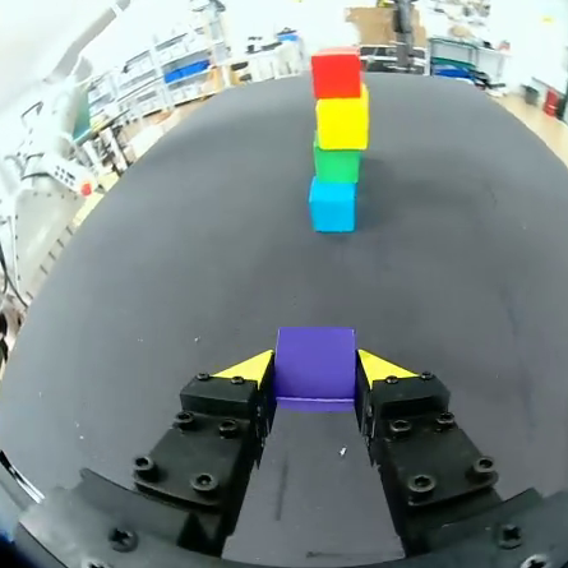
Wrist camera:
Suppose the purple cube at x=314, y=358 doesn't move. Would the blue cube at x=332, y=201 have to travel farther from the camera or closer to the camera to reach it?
Closer.
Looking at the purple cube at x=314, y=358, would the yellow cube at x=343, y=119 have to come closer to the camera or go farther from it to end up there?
Closer.
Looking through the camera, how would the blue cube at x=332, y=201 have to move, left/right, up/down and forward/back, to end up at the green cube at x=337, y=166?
0.1 inches right / 0.9 inches up / 0.1 inches back.
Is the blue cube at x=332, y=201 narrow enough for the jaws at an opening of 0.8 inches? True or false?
False.
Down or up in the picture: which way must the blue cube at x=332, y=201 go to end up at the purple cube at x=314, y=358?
Down.
